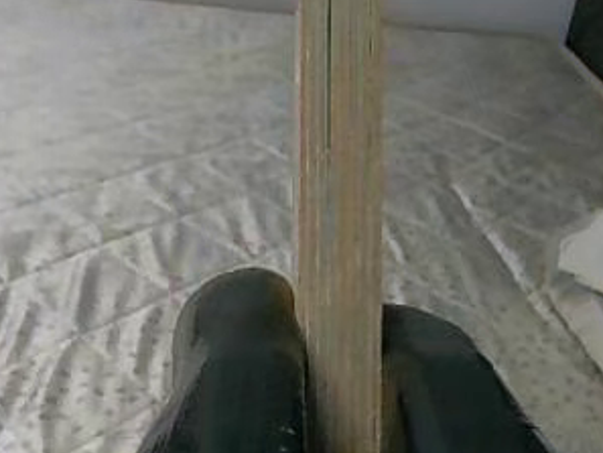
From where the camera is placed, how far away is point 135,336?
0.669 metres

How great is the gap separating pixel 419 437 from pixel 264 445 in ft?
0.044

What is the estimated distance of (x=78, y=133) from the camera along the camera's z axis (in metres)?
0.953

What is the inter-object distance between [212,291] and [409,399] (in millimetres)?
31

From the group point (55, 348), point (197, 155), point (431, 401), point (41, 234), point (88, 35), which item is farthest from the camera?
point (88, 35)

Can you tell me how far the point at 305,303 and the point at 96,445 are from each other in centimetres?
52.5

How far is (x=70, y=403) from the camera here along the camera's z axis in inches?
23.46

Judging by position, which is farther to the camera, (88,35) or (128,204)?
(88,35)

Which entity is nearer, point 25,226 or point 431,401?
point 431,401

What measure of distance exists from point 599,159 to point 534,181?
133mm

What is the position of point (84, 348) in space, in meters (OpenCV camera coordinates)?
(-0.173, 0.097, 0.648)

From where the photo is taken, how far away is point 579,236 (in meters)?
0.748

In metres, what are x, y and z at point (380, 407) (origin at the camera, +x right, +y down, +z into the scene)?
(0.007, 0.017, 0.078)

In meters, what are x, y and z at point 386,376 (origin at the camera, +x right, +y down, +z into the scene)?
(0.008, 0.015, 0.079)

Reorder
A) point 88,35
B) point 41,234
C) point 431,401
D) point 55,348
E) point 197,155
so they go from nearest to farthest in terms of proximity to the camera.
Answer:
point 431,401 < point 55,348 < point 41,234 < point 197,155 < point 88,35

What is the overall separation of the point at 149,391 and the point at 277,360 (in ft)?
1.861

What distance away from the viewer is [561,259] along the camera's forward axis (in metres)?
0.746

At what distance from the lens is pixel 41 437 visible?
22.19 inches

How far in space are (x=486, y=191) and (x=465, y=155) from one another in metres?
0.092

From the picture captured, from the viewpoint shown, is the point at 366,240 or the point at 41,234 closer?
the point at 366,240

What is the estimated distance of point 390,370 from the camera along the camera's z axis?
79 millimetres

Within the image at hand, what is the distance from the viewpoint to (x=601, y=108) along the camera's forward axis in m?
1.243

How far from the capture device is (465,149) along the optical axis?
106.5 cm
